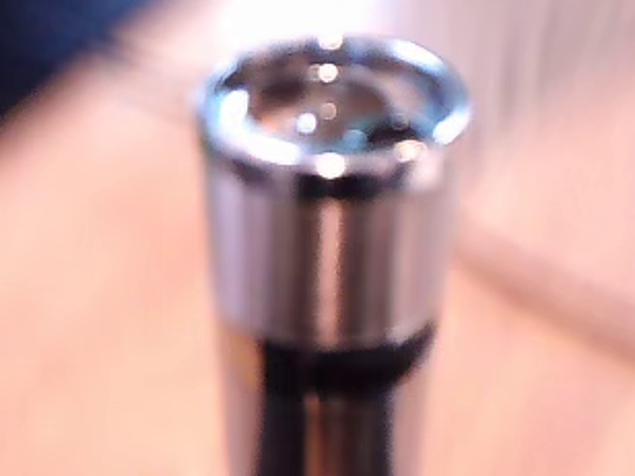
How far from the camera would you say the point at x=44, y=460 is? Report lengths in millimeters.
296 millimeters
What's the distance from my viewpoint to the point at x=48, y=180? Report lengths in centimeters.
37.6 centimeters
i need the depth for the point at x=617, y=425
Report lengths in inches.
11.0 inches
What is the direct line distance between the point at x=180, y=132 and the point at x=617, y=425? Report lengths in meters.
0.205 meters
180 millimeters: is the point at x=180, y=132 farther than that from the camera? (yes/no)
yes
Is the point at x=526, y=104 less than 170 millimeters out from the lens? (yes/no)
no
